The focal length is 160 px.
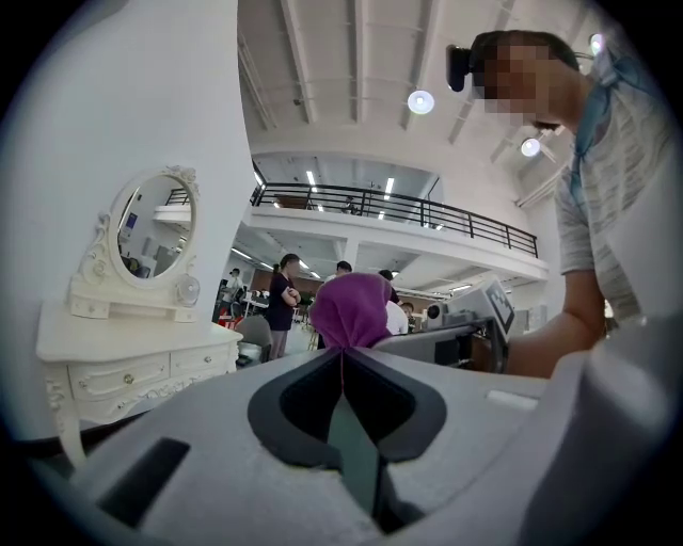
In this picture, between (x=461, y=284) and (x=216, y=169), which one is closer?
(x=216, y=169)

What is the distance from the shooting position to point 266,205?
11.771ft

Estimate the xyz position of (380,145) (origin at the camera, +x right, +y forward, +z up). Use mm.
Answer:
(1011, 3532, 3222)

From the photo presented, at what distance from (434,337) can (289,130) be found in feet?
19.261

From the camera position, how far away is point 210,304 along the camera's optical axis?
1027 mm

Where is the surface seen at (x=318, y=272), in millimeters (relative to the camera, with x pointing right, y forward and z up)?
(-758, 5274, -109)

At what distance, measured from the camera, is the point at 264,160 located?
4365 millimetres

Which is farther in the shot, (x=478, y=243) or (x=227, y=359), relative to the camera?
(x=478, y=243)

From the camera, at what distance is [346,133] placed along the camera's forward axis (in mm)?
3639

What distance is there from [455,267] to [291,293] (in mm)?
3949

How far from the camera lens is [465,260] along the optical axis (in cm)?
279.2

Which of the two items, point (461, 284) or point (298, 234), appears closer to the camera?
point (298, 234)

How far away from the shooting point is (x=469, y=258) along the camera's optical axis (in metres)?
2.753

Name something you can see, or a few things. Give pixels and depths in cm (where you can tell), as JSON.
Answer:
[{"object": "cloth", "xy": [350, 310], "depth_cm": 11.6}, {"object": "oval mirror", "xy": [153, 228]}]

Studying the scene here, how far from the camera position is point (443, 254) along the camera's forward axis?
2813mm

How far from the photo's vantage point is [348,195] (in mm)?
3402

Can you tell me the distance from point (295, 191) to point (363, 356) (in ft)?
13.547

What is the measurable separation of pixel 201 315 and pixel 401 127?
5.719 metres
